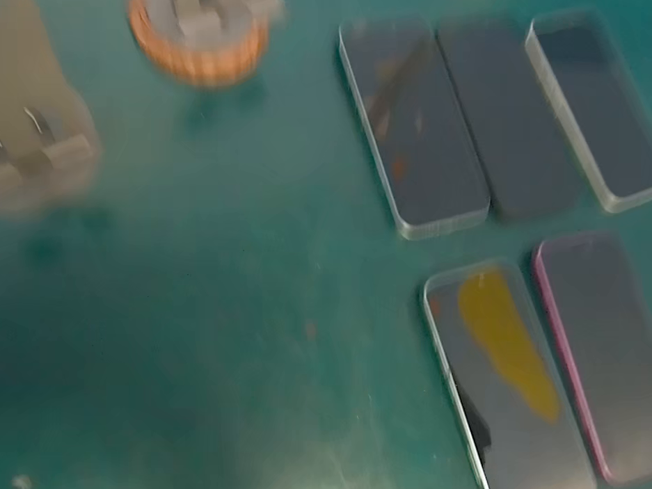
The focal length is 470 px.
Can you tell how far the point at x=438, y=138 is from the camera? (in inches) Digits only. 13.2
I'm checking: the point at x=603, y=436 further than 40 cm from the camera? nope
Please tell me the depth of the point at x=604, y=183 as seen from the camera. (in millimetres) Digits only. 369
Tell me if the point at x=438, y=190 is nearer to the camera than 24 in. yep
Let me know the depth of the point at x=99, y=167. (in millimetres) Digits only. 264
